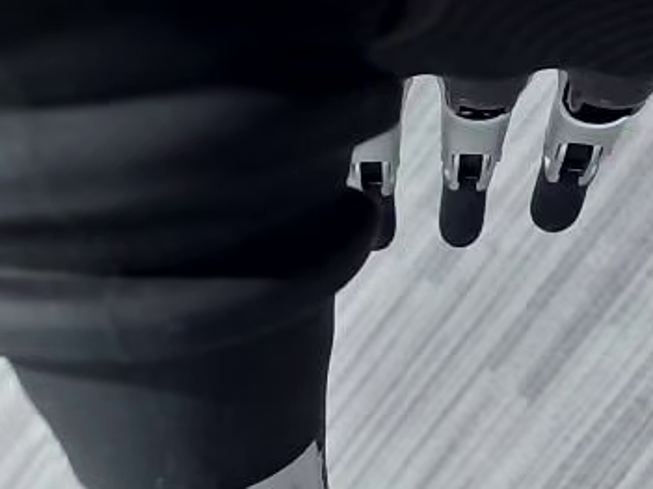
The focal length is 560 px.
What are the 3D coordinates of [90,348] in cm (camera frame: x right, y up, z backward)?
(-2.5, -1.1, -6.2)

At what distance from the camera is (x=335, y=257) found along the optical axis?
0.068m

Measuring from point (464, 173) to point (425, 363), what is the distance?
0.678 meters

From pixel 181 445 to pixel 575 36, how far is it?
0.068 m

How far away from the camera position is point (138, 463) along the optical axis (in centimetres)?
7.0

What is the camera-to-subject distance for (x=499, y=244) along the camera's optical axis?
858 mm

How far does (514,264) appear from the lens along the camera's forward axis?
0.816 m

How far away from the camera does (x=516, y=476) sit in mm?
635

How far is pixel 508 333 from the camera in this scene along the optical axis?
758 millimetres

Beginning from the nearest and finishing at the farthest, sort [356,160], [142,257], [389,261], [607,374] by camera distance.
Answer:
[142,257], [356,160], [607,374], [389,261]

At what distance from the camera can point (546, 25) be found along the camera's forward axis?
67 mm

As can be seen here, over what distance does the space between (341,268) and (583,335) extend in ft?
2.322

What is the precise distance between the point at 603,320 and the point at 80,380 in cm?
72.7

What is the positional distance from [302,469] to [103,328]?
35 mm

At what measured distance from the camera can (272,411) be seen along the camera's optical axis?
0.234 feet

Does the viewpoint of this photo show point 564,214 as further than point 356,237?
Yes

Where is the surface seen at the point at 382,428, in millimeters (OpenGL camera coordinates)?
(81, -268, -794)

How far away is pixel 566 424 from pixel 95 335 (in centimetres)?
68.7

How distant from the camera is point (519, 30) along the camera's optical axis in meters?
0.067

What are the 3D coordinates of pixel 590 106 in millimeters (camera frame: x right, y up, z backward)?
(56, 29, -120)

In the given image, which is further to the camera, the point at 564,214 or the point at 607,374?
the point at 607,374

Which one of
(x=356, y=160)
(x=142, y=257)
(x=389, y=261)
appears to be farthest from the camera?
(x=389, y=261)

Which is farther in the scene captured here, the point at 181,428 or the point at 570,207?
the point at 570,207
